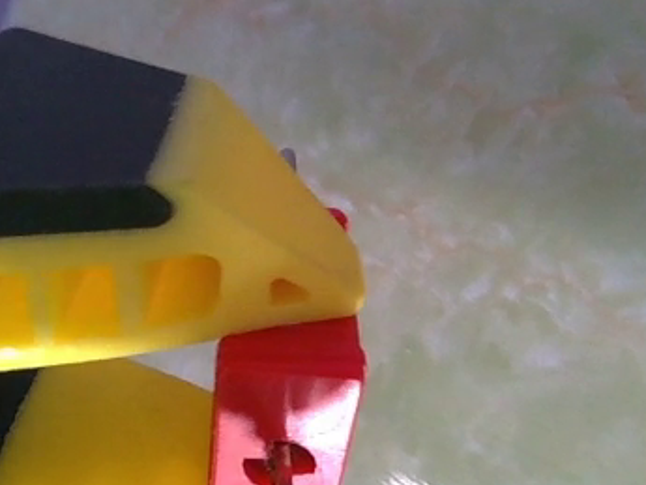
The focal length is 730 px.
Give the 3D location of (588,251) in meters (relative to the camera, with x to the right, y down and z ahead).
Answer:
(0.096, 0.004, 0.269)

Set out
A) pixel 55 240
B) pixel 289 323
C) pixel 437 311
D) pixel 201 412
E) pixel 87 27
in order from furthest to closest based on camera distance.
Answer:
pixel 87 27
pixel 437 311
pixel 201 412
pixel 289 323
pixel 55 240

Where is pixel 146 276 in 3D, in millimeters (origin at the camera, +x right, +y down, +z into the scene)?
(-22, 4, 91)

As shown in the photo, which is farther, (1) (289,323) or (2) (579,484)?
(2) (579,484)

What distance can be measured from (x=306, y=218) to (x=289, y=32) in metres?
0.30

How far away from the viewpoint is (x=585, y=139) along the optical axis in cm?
27.9

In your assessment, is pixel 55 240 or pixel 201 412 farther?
pixel 201 412

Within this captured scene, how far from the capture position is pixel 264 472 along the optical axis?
107 mm

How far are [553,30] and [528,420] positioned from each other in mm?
151

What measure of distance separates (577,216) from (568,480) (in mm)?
96

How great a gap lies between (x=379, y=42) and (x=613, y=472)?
213 mm

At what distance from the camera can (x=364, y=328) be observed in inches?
12.72

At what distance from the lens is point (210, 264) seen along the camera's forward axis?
9.6cm

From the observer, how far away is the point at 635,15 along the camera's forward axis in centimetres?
27.8

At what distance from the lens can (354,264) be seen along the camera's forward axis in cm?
10.8

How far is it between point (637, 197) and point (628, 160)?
0.01 m

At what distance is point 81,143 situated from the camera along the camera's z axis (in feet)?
0.28

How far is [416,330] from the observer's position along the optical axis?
30.7 cm

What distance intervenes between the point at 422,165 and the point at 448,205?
0.02 m

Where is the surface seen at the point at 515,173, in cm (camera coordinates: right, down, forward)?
(7.5, -2.6, 29.4)

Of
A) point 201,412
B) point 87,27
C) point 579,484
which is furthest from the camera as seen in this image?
point 87,27

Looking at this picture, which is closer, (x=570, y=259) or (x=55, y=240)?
(x=55, y=240)

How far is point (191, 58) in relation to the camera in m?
0.44
